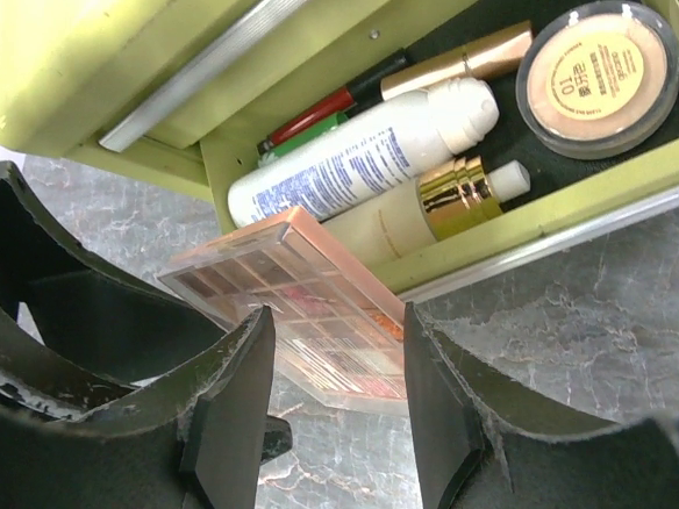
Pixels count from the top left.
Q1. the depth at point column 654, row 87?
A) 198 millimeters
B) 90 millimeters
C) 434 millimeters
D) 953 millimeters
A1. A

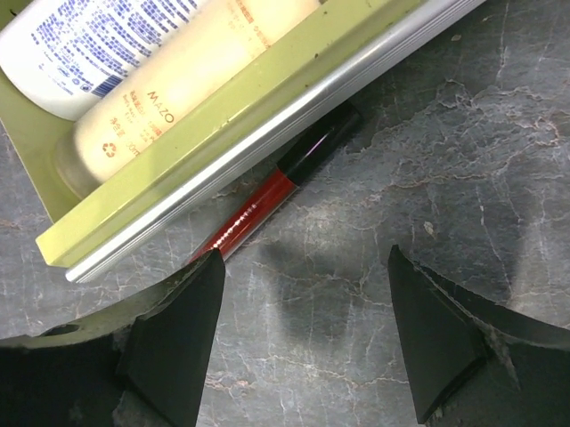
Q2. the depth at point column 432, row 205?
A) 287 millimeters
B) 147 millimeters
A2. B

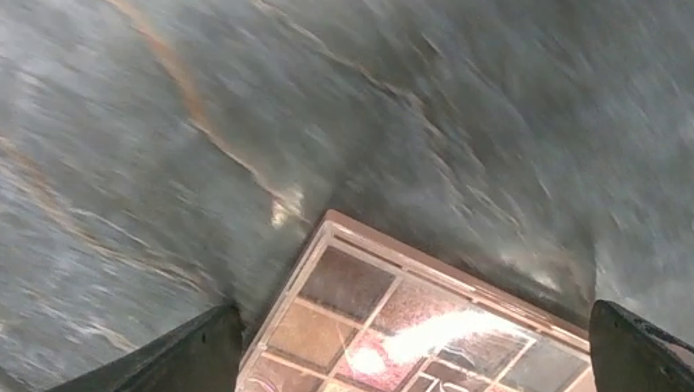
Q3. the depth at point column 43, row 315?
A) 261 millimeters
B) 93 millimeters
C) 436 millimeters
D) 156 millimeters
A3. D

